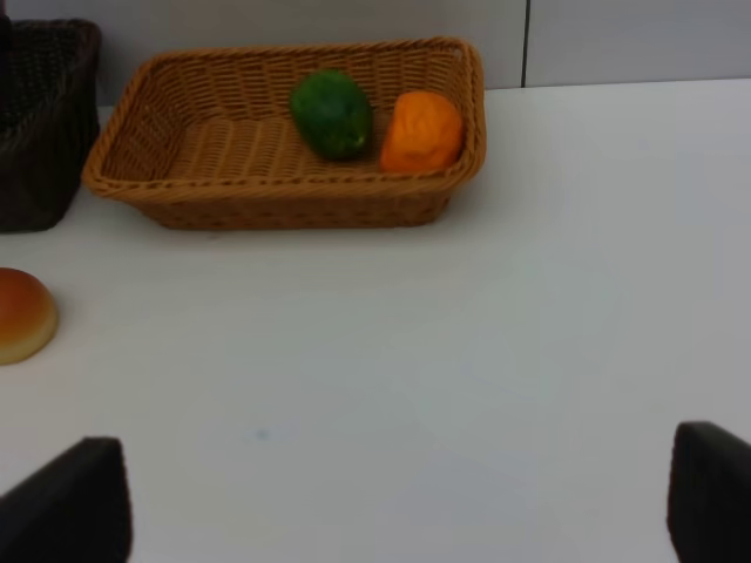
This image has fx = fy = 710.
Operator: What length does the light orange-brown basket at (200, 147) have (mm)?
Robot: Judging from the image, the light orange-brown basket at (200, 147) is about 303 millimetres long.
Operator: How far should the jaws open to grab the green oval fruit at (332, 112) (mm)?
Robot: The estimated width of the green oval fruit at (332, 112) is 65 millimetres.
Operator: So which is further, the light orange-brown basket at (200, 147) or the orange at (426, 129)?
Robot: Given the light orange-brown basket at (200, 147) and the orange at (426, 129), the farther one from the lens is the light orange-brown basket.
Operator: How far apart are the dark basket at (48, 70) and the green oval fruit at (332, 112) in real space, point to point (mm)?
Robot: distance from the dark basket at (48, 70) to the green oval fruit at (332, 112) is roughly 277 millimetres
